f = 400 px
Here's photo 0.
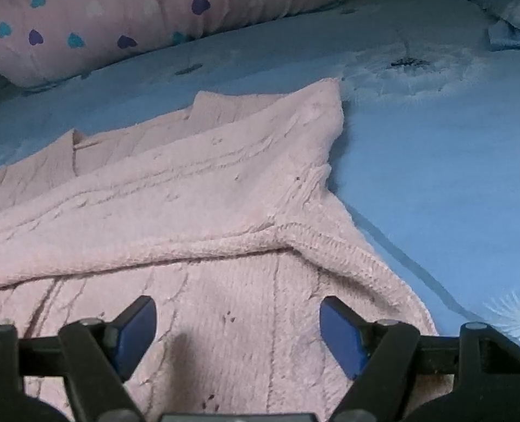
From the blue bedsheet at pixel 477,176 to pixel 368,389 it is 195 millimetres.
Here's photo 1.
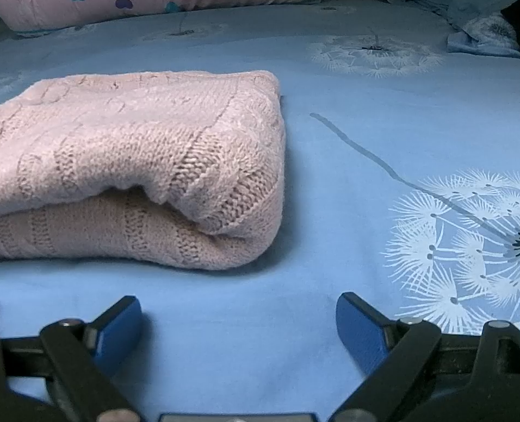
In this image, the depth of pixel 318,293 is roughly 165 millimetres.
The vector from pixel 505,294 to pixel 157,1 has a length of 912 millimetres.
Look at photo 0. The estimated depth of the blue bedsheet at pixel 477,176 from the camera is 217 millimetres.
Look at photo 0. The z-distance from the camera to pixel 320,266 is 189 millimetres.
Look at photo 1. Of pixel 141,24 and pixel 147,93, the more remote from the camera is pixel 141,24.
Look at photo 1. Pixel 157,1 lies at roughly 820 millimetres from the camera.
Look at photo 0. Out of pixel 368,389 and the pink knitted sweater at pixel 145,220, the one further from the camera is the pink knitted sweater at pixel 145,220.
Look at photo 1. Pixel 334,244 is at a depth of 189 millimetres.
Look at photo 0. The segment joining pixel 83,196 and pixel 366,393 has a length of 272 millimetres.
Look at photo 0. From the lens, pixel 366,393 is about 65 millimetres away.
